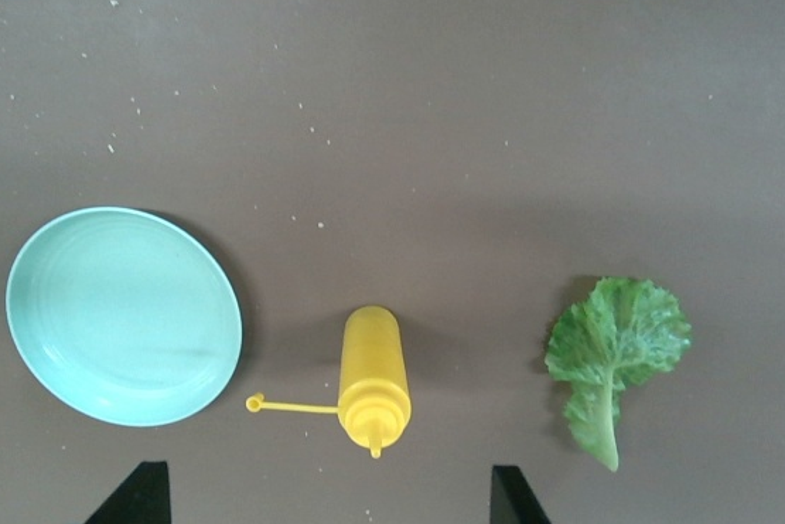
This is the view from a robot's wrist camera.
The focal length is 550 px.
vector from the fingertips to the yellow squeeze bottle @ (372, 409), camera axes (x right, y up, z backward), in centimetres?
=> 1.2, -2.1, -17.5
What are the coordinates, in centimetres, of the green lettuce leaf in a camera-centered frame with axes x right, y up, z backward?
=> 21.4, -4.9, -46.2
